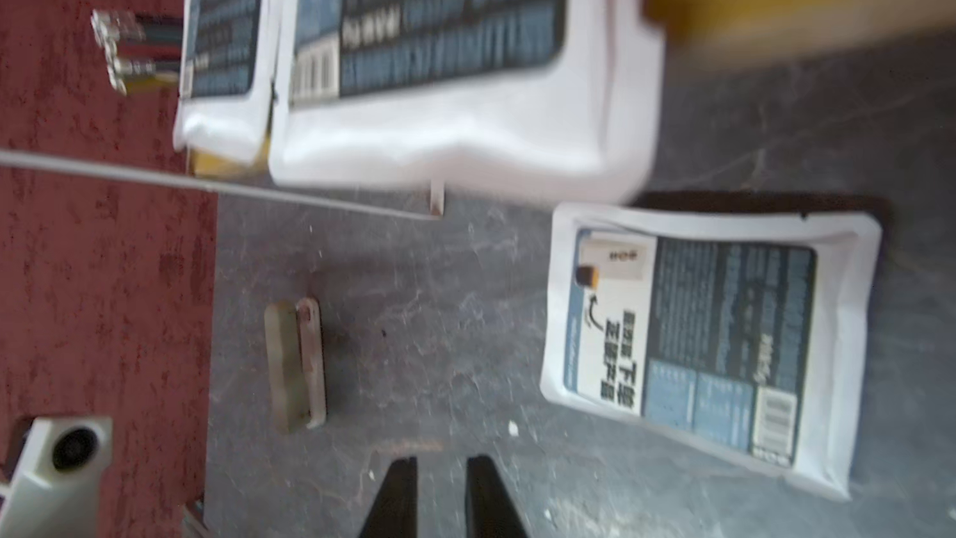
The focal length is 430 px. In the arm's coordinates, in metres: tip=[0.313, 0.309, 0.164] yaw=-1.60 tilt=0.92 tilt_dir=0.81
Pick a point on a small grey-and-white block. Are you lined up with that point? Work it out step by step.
Small grey-and-white block: pixel (294, 369)
Going straight down, the gripper lands at: (654, 384)
Error right in the image ≈ -0.286 m
Error up in the image ≈ -0.028 m (measured parallel to the ground, though from here the point appears above the landing spot)
Image right, in the arm's axes = (cos(yaw), sin(yaw)) = (cos(-1.60), sin(-1.60)) = (-0.029, -1.000)
Image up, in the arm's axes = (-sin(yaw), cos(yaw)) = (1.000, -0.029)
Move = error right × image right + error up × image up = -0.286 × (-0.029, -1.000) + (-0.028) × (1.000, -0.029) = (-0.020, 0.287) m
New position = tip + move = (0.313, 0.309) + (-0.020, 0.287) = (0.293, 0.596) m
Length of the move = √((-0.020)² + 0.287²) = 0.288 m
Lined up (within 0.02 m)? 0.288 ≥ 0.02, so no
